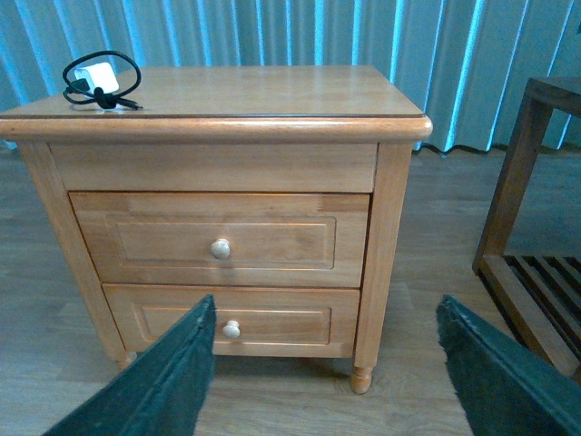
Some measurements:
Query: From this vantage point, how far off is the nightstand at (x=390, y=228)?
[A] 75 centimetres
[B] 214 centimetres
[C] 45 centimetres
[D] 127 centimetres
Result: C
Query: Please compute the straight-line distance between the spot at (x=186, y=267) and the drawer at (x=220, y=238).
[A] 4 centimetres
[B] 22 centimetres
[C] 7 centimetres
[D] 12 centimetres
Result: C
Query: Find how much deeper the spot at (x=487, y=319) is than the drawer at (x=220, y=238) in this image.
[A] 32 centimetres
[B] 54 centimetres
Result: A
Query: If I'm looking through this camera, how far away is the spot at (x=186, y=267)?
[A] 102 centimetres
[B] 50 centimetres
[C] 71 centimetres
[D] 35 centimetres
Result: B
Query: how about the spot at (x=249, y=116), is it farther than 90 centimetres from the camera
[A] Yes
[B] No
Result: B
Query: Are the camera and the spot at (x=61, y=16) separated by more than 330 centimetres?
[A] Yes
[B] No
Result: B
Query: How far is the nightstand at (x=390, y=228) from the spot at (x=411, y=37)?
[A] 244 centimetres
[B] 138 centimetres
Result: B
